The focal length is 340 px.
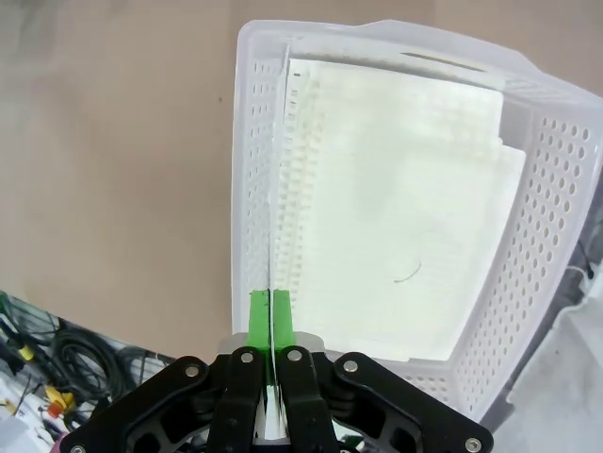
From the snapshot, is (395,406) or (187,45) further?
(187,45)

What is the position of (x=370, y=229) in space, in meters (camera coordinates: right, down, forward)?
(0.052, -0.003, 0.255)

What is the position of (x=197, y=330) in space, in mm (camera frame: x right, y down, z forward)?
(-106, 98, 328)

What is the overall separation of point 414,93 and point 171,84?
176 mm

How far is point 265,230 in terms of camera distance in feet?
0.820

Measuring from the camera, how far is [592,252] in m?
1.049

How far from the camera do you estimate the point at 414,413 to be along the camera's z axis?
0.079 metres

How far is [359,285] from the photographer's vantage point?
27.7 cm

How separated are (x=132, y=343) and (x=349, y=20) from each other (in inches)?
15.30

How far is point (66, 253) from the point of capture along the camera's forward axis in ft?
1.031

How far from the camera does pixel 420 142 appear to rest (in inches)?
8.75

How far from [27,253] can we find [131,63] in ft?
0.913

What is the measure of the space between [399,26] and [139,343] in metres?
0.389

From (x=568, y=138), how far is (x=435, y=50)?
113mm

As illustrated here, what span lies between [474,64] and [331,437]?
0.585ft

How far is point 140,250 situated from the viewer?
0.973 feet

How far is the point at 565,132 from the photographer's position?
0.170 metres

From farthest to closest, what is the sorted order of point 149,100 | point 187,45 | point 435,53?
point 149,100, point 187,45, point 435,53

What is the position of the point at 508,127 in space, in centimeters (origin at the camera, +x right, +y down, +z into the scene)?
(14.9, -7.7, 20.8)

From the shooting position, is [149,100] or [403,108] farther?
[149,100]

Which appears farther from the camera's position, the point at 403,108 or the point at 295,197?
the point at 295,197

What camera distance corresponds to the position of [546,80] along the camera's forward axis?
13.4 centimetres

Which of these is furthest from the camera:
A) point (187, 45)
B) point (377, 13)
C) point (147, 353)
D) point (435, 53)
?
point (147, 353)
